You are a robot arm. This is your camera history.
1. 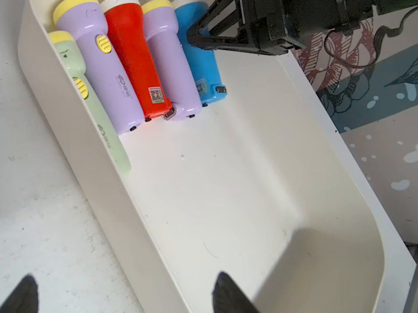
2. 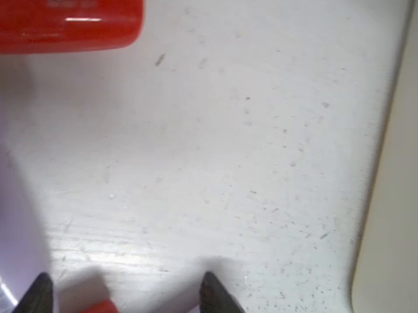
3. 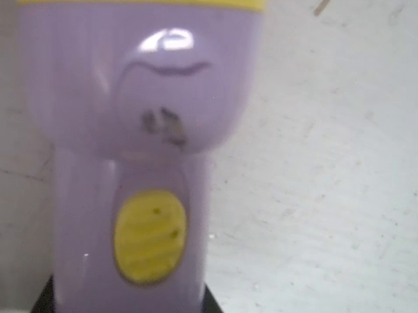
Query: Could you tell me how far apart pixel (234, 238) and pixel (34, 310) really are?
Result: 69 mm.
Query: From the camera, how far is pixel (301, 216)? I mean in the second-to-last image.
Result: 254 mm.
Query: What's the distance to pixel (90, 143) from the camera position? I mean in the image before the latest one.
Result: 153 mm.
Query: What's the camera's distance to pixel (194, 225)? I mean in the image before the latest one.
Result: 202 mm.
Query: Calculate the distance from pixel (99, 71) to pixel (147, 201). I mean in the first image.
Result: 117 mm.
